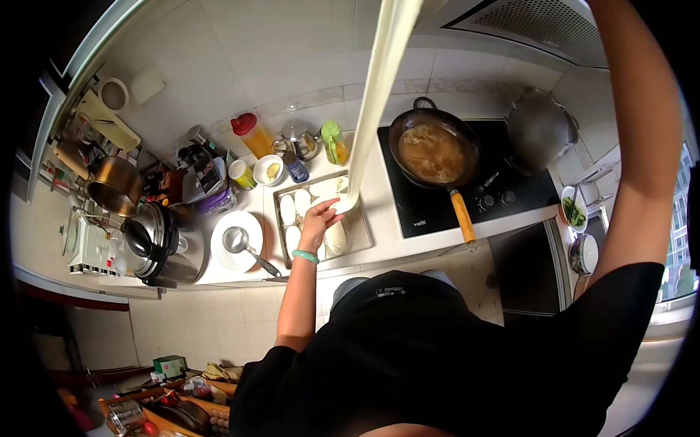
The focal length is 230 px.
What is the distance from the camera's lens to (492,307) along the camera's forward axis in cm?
126.3

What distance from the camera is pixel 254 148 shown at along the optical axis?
0.75 m

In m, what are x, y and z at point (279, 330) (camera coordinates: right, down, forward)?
(-0.146, 0.231, 0.412)

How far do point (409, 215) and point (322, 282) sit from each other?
95.8 centimetres

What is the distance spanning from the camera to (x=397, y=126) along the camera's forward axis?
71.2 centimetres

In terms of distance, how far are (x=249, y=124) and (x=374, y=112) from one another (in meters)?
0.57

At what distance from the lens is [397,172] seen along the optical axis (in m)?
0.72

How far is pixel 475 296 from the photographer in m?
1.35

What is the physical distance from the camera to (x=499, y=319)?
116.5cm

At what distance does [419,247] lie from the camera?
2.327 feet

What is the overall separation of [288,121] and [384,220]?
47.7 cm

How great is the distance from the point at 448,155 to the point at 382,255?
40.0 cm

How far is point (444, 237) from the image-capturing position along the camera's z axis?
0.70 m

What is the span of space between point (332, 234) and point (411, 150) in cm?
37.9

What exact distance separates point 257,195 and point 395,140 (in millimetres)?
536

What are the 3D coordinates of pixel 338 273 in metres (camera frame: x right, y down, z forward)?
(-0.079, 0.372, 1.508)

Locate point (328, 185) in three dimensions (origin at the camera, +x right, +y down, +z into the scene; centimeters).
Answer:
(-7.7, -11.6, 78.6)

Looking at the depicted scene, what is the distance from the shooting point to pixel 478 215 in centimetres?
101.3
